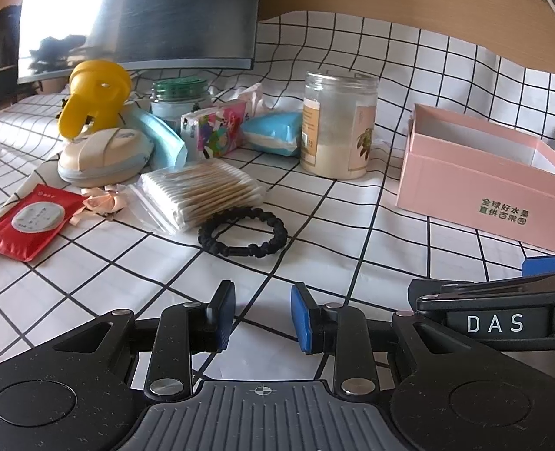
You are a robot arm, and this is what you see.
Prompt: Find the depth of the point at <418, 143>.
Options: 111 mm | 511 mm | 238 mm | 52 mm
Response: 238 mm

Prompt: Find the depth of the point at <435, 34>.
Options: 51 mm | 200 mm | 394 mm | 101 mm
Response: 394 mm

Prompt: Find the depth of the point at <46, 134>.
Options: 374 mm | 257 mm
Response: 374 mm

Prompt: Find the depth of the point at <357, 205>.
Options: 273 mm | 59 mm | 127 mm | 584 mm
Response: 273 mm

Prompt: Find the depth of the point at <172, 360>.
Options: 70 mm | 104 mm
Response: 70 mm

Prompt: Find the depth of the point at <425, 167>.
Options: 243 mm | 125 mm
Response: 243 mm

